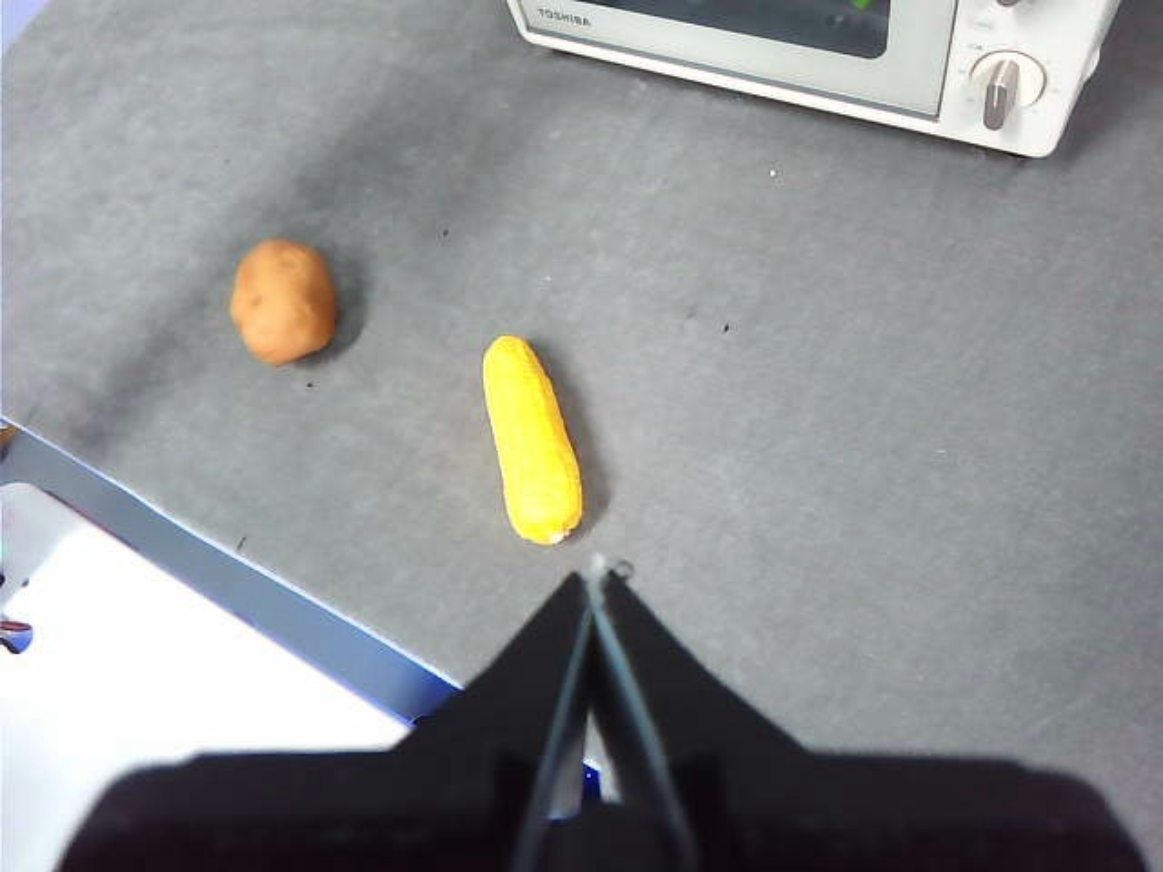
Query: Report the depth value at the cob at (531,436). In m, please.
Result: 0.459
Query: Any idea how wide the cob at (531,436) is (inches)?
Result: 1.7
